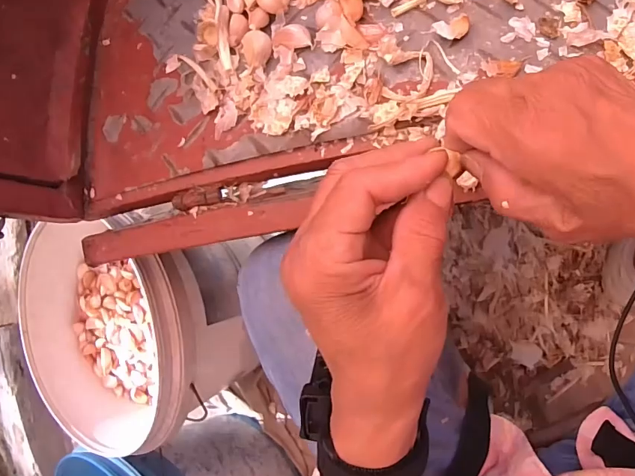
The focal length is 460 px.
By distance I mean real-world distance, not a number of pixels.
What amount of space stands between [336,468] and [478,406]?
235 mm

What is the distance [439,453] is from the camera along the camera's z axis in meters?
0.346

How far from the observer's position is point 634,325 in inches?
22.34

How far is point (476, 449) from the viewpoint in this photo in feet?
1.161

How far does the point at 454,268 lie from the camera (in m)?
0.644

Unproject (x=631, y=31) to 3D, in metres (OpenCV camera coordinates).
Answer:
(0.204, -0.148, 0.240)

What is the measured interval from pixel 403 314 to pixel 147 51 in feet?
1.176

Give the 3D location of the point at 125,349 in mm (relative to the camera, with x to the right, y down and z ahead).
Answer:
(-304, 161, 653)

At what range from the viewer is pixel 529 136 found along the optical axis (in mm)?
146

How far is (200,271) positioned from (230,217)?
0.260m

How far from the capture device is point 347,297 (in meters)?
0.174

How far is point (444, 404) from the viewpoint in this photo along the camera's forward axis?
37.9 centimetres

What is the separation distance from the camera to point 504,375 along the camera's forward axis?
2.019ft

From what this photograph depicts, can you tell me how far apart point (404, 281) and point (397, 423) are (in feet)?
0.213

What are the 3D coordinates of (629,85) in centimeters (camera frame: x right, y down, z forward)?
(12.2, -6.5, 14.9)

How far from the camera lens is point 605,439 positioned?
27.8 cm
